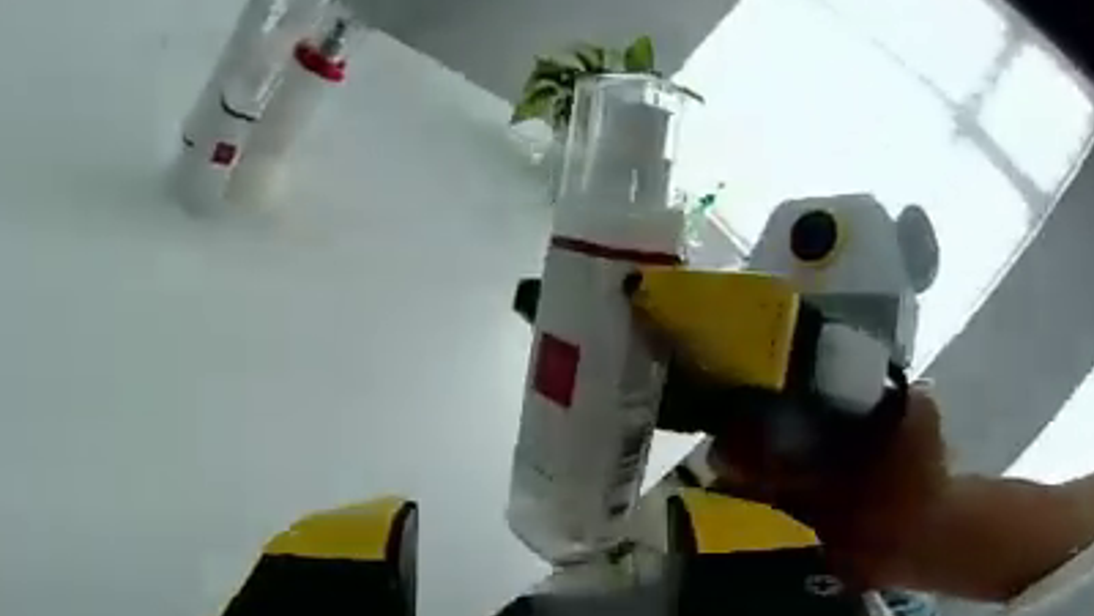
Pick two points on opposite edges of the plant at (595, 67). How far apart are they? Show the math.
Actual span ≈ 36.1 cm
Edges: (512, 115), (649, 36)
Apparent span = sqrt((649 - 512)^2 + (115 - 36)^2) = 158 px
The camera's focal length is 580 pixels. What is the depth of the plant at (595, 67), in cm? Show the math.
Distance from the camera = focal length * actual span / apparent span = 580 * 36.1 / 158 = 132.5 cm
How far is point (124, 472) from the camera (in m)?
0.18
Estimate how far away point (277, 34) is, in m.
0.34
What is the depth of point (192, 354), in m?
0.26
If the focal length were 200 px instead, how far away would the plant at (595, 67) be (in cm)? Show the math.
Distance from the camera = focal length * actual span / apparent span = 200 * 36.1 / 158 = 45.7 cm
